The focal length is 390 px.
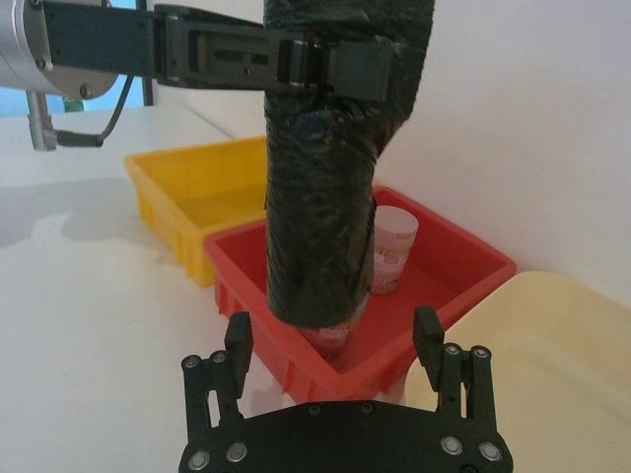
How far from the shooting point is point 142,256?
39.7 centimetres

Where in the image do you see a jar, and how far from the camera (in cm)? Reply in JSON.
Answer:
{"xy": [394, 246], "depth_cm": 36.4}

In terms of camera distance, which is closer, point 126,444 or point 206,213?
point 126,444

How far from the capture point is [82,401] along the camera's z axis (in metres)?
0.275

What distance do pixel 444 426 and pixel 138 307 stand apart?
31.0 cm

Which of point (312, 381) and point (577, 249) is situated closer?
point (312, 381)

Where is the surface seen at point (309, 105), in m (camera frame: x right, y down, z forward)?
(-0.003, -0.046, 0.137)

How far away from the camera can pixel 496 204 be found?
1.267 ft

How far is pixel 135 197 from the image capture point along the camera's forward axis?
0.478 meters

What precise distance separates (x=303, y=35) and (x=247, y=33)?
1.9 centimetres

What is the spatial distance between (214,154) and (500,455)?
0.453 metres

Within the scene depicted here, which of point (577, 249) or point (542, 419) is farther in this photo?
point (577, 249)

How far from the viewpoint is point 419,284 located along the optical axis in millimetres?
423

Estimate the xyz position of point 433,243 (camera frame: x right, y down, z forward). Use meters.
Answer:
(0.127, 0.008, 0.423)

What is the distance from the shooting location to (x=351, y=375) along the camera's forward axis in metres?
0.234

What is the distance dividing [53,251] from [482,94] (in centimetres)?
44.8

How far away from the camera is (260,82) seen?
0.133 m

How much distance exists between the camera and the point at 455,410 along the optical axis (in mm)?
127
